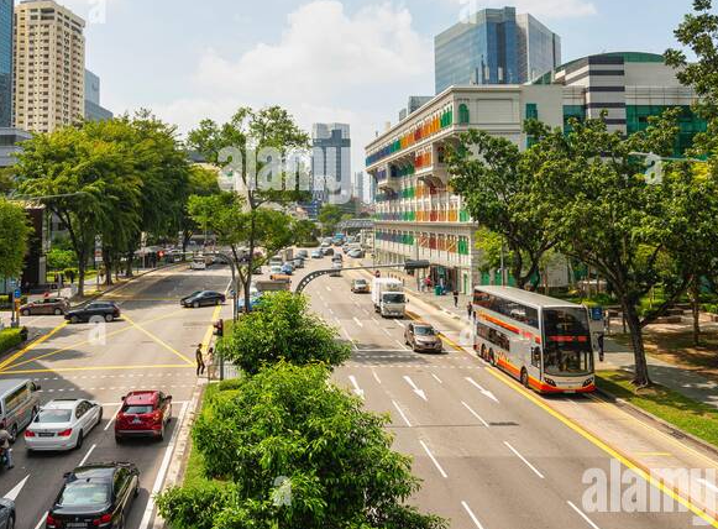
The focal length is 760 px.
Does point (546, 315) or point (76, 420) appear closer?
point (76, 420)

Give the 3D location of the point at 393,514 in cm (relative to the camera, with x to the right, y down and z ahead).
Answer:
(45, 367, 1155)

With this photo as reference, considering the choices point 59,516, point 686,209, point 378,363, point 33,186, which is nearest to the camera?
point 59,516

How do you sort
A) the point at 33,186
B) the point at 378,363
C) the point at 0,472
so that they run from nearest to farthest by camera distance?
1. the point at 0,472
2. the point at 378,363
3. the point at 33,186

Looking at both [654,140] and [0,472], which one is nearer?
[0,472]

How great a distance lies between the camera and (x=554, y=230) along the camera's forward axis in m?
37.0

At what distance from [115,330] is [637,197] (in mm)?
35476

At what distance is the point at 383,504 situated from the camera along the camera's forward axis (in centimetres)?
1158

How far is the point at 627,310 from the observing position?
3770 centimetres

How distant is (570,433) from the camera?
30.2 m

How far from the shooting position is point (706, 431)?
98.6ft

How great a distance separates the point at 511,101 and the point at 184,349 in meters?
39.5

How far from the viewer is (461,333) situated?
56.3 m

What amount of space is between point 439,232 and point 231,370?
43001mm

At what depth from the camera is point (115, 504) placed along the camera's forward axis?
62.2 feet

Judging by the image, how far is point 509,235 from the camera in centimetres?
5044

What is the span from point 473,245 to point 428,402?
3491 centimetres

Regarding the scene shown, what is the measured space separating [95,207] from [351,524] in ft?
194

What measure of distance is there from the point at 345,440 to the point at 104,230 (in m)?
60.2

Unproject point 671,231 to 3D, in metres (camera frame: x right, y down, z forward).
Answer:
(12.60, -1.41, 32.62)

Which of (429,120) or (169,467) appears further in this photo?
(429,120)

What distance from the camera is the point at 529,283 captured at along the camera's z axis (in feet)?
183

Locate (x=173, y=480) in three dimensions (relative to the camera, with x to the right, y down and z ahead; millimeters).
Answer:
(-5912, 6751, 23837)
